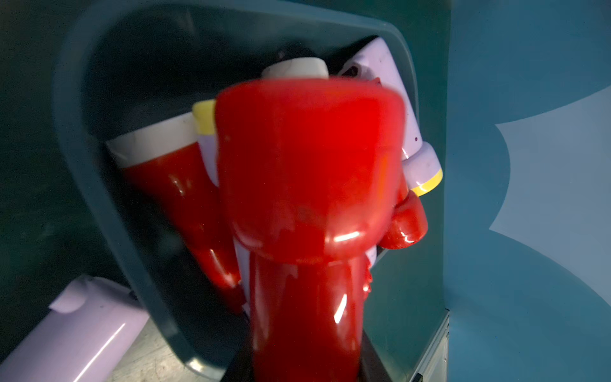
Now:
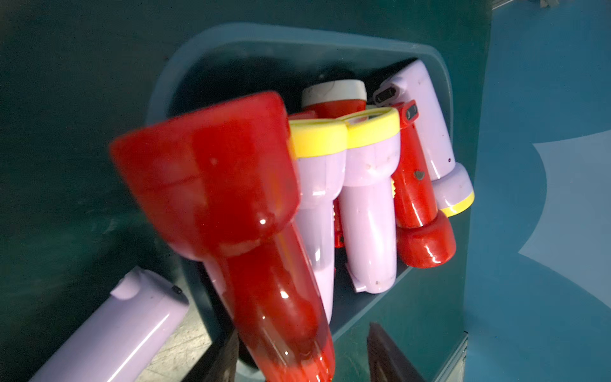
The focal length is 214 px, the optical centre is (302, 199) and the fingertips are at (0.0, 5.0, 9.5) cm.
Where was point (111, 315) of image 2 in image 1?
[52, 331]
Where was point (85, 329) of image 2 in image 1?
[21, 352]
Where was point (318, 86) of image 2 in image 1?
[275, 65]
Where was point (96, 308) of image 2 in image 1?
[35, 325]
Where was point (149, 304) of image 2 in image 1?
[99, 314]
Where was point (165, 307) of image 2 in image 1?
[120, 315]
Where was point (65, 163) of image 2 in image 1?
out of view
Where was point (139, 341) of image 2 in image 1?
[89, 357]
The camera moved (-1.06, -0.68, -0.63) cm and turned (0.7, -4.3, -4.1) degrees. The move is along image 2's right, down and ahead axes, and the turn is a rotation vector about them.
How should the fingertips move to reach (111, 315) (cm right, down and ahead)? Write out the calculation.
Same point in image 1: (52, 331)
Lens distortion: small
Corrected for the turn = (52, 331) rotated by (-0.7, 4.3, 4.1) degrees = (78, 307)
Disparity in x = 78 - 111 = -33 px
Pixels from centre = 78 - 302 = -224 px
Depth = (focal length · move right - pixels from centre · move ahead) / disparity = (214 · (-1.06) - (-224) · (-0.63)) / (-33) = (-226.84 - 141.12) / (-33) = -367.96 / (-33) = 11.2 cm
Right of the camera ≈ -10.1 cm
Down from the camera ≈ 5.7 cm
From the fingertips = (right, down, depth) - fingertips = (-10.1, 5.7, 11.2) - (0.0, 5.0, 9.5) = (-10.1, 0.7, 1.7) cm
Between the fingers? no
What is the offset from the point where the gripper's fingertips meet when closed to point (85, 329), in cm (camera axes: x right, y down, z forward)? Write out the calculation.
Same point in image 1: (21, 352)
Lens distortion: small
Corrected for the turn = (21, 352) rotated by (-0.7, 4.3, 4.1) degrees = (50, 324)
Disparity in x = 50 - 85 = -35 px
Pixels from centre = 50 - 302 = -252 px
Depth = (focal length · move right - pixels from centre · move ahead) / disparity = (214 · (-1.06) - (-252) · (-0.63)) / (-35) = (-226.84 - 158.76) / (-35) = -385.6 / (-35) = 11.0 cm
Right of the camera ≈ -11.3 cm
Down from the camera ≈ 6.3 cm
From the fingertips = (right, down, depth) - fingertips = (-11.3, 6.3, 11.0) - (0.0, 5.0, 9.5) = (-11.3, 1.3, 1.5) cm
Between the fingers? no
